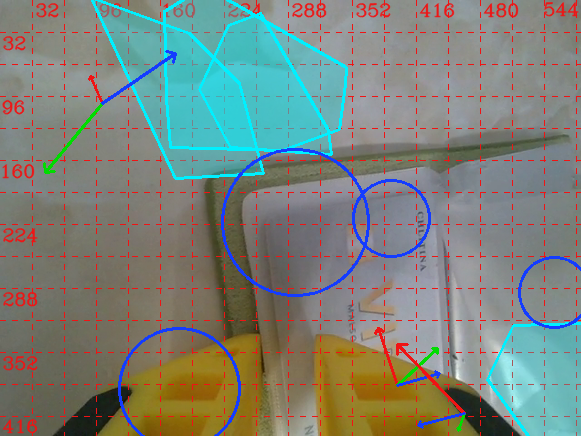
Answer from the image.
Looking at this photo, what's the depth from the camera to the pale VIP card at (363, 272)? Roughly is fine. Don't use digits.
One hundred two millimetres.
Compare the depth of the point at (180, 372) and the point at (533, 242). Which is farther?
The point at (533, 242).
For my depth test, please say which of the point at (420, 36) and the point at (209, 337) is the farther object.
The point at (420, 36).
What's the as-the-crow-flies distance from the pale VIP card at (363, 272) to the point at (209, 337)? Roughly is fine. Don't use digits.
Forty-six millimetres.
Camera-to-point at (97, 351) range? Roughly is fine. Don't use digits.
Seventy-nine millimetres.
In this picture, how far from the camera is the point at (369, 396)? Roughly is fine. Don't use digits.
Seventy-two millimetres.
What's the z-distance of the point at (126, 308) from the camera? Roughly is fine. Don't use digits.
Eighty-one millimetres.
